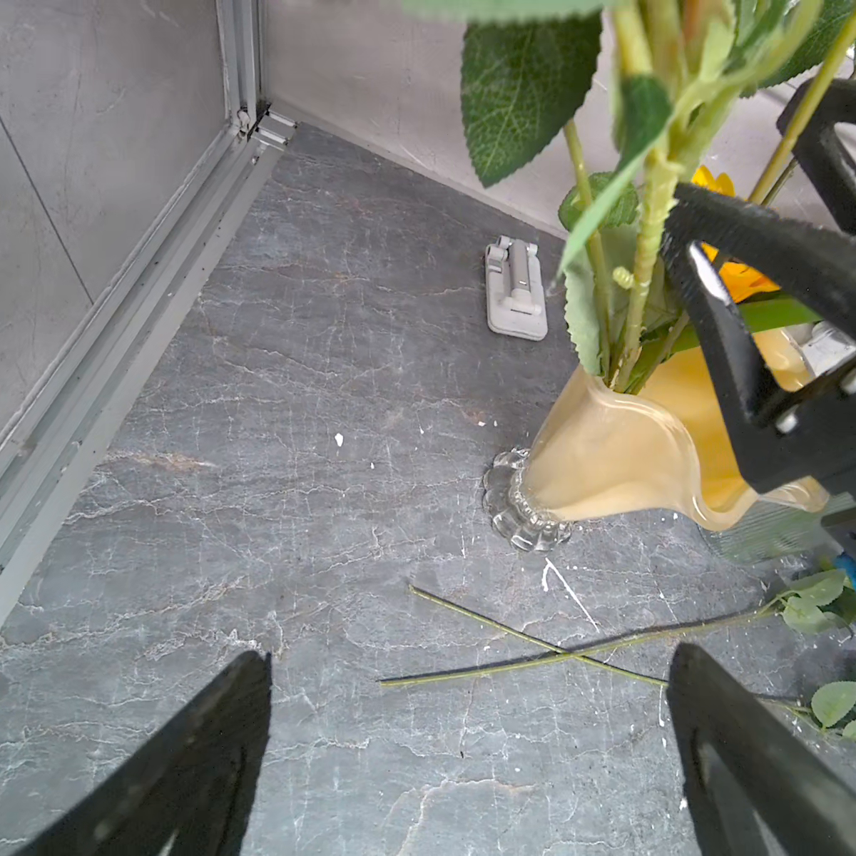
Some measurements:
(1) What is the separation between the fingertips and the amber vase in inches? Leave out the unit.
Solution: 6.8
(2) Need to know: does aligning with the grey clip require a leftward move of the jaws?
Solution: No.
(3) how far do the fingers have to go forward to get to the grey clip
I need it in inches. Leave out the unit.
Solution: 17.2
